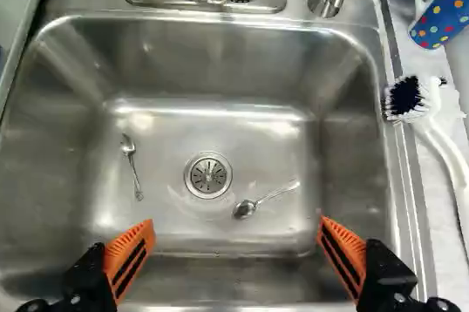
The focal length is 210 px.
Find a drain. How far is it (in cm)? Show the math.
Location: (207, 174)
Opposite edges: (191, 192), (225, 158)
Apparent span = √((225 − 191)² + (192 − 158)²) = 48 px
True span ≈ 11.0 cm
Depth = focal length × true span / apparent span = 210 × 11.0 / 48 = 48.1 cm
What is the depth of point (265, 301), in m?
0.251
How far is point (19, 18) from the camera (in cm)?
30.5
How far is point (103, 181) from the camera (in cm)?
45.3
